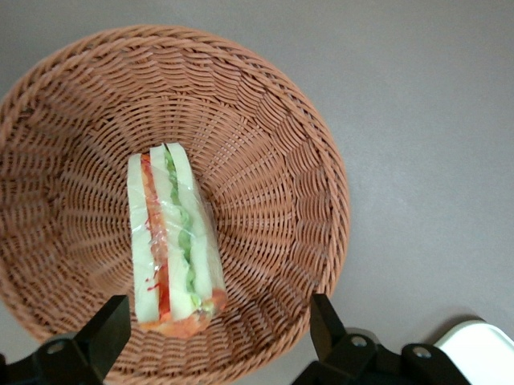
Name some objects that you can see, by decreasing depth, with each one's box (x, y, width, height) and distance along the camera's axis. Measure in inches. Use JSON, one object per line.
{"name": "white plastic object", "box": [434, 321, 80, 64], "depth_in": 12.7}
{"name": "brown wicker basket", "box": [0, 26, 349, 359], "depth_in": 11.0}
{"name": "wrapped sandwich", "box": [128, 143, 99, 195], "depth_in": 7.1}

